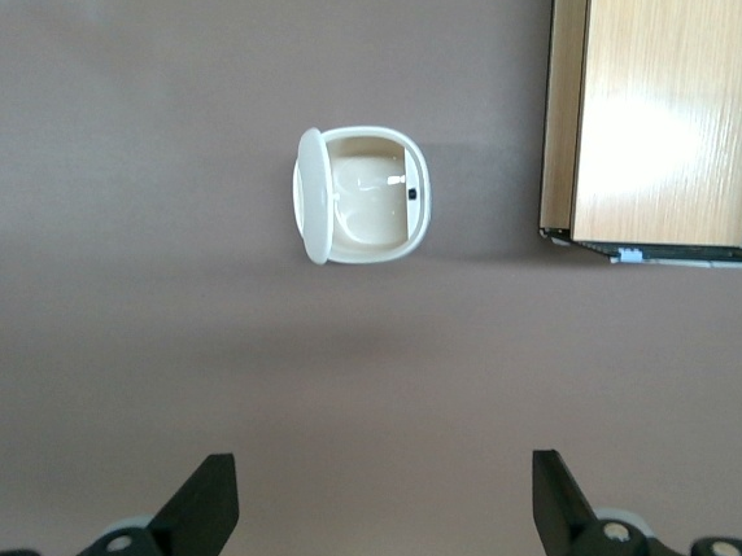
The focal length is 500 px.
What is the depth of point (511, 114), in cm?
59.2
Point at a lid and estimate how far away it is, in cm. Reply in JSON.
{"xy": [310, 195], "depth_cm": 46.8}
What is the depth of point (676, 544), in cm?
67.1
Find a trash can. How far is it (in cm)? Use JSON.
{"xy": [366, 195], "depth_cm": 60.6}
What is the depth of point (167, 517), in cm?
10.5
